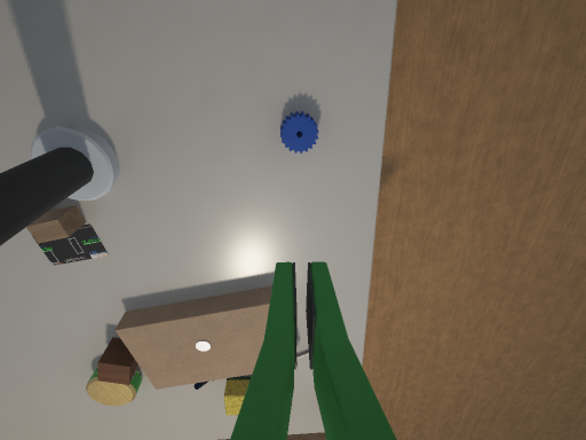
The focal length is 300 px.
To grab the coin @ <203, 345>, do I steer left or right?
Left.
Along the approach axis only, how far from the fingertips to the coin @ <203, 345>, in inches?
Roughly 9.5 in.
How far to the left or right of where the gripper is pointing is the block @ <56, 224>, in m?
Left: 0.286 m.
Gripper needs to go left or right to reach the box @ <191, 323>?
Left.
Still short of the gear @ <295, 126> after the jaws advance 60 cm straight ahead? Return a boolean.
False
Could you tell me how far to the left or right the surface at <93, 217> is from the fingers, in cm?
Left: 26.8 cm.
